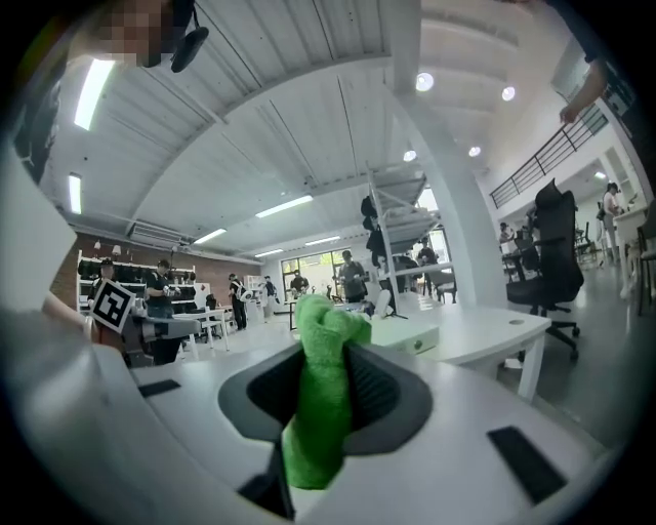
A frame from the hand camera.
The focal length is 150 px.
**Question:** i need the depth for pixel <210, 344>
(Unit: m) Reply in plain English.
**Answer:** I'd say 2.42 metres.

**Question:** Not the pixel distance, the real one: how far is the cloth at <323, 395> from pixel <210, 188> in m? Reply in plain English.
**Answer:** Roughly 3.30 metres.

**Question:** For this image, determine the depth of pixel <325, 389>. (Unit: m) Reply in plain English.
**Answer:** Roughly 0.08 metres from the viewpoint.

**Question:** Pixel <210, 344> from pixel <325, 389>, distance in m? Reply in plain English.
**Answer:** Estimated: 3.72 metres.

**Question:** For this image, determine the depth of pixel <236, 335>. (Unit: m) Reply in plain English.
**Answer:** 3.29 metres.

